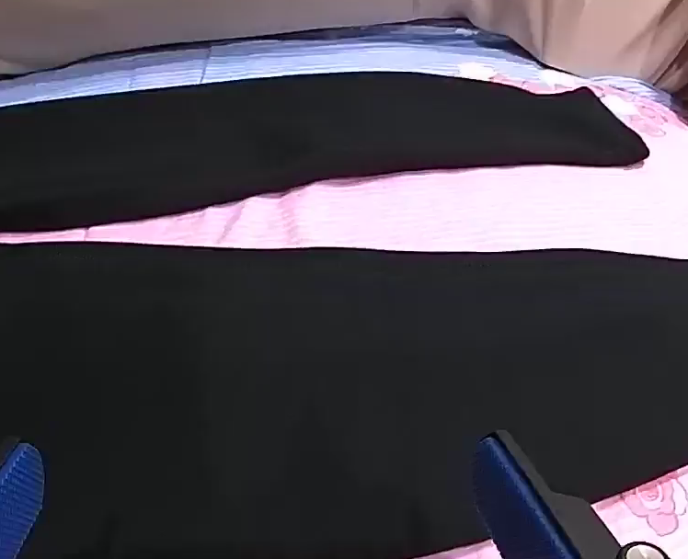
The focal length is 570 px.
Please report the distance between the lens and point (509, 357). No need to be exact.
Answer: Looks like 24 cm.
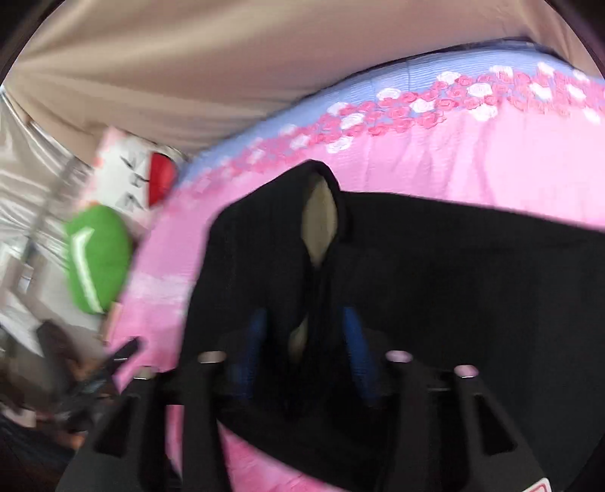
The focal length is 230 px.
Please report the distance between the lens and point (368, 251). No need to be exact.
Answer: Looks like 16 cm.
